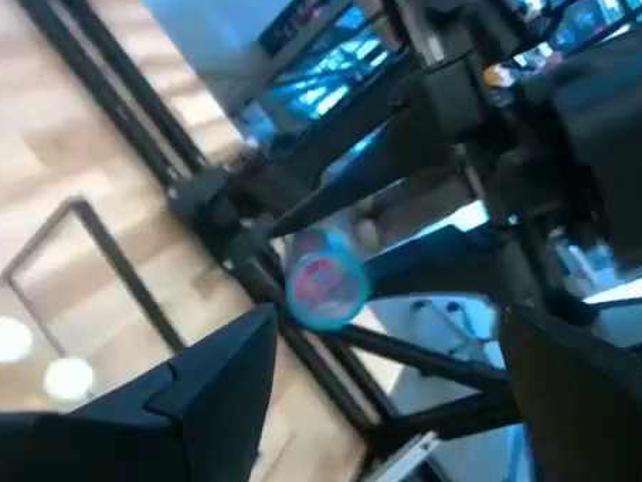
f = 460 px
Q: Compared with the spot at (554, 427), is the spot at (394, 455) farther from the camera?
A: Yes.
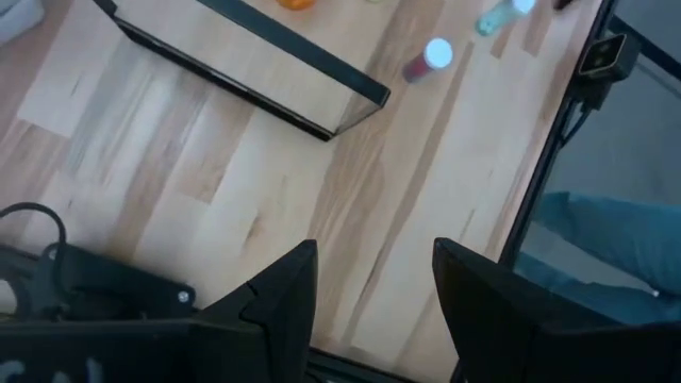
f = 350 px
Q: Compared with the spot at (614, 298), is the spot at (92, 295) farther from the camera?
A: No.
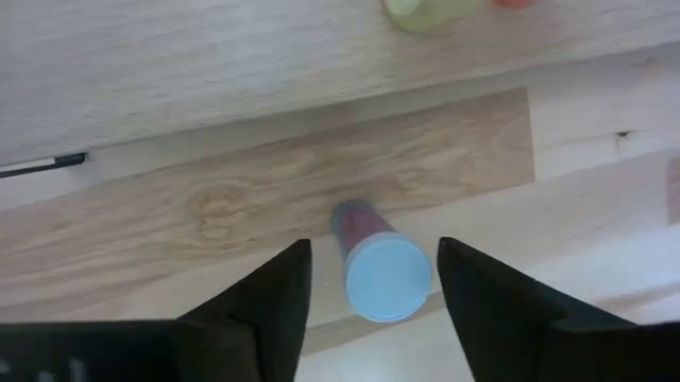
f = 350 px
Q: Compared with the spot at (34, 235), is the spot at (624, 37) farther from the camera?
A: No.
